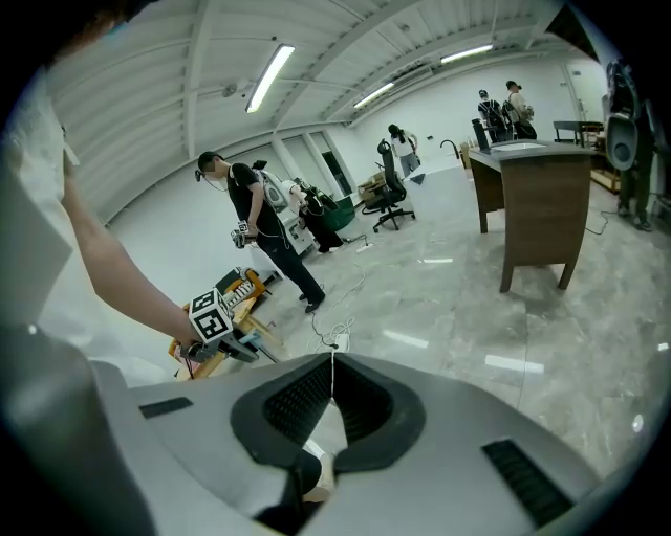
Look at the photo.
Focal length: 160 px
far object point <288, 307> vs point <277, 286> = Point <277, 286>
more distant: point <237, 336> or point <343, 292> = Point <343, 292>
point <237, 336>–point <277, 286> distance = 2.33 m
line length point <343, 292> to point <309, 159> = 3.76 m
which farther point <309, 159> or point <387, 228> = Point <309, 159>
